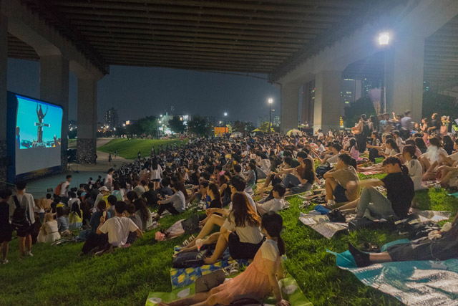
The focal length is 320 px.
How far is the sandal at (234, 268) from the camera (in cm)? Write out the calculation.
Endpoints: (234, 262), (234, 275)
True span: about 19.2 cm
Span in pixels = 275 - 262 = 13 px
Depth = focal length * true span / span in pixels = 320 * 19.2 / 13 = 472.6 cm
